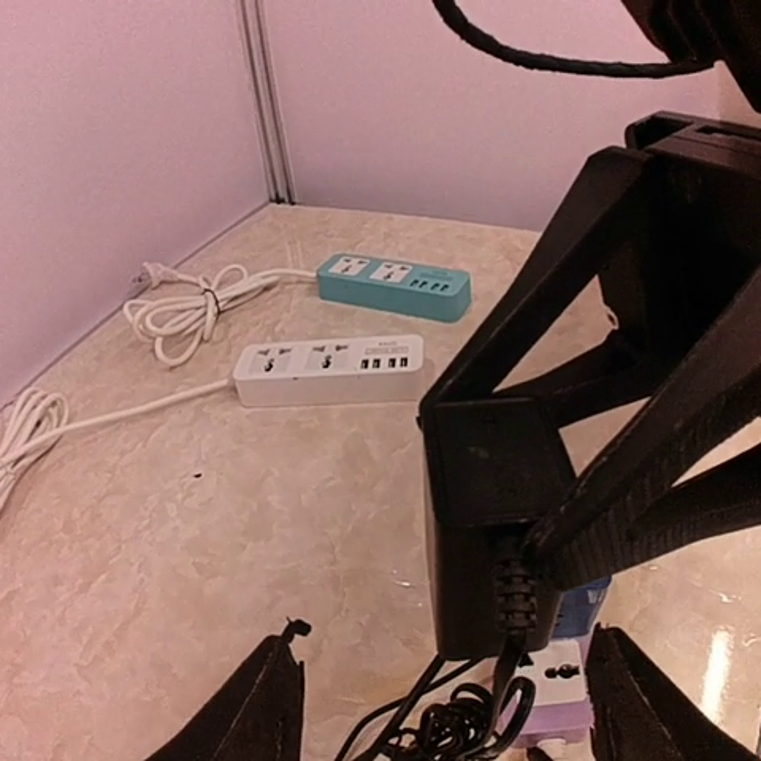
### Would it be accurate to say the white power strip is farther from the camera than the black plug?
Yes

### If the black plug rolls and bumps the white power strip, does the white power strip get pushed left or right as the camera sees it?
Left

### When rendering a z-buffer whose values increase with distance from the camera, which has the smaller value, the black plug or the white power strip?
The black plug

### In a horizontally flipped copy of this image, which side of the black plug would the white power strip be on, right or left?
Right

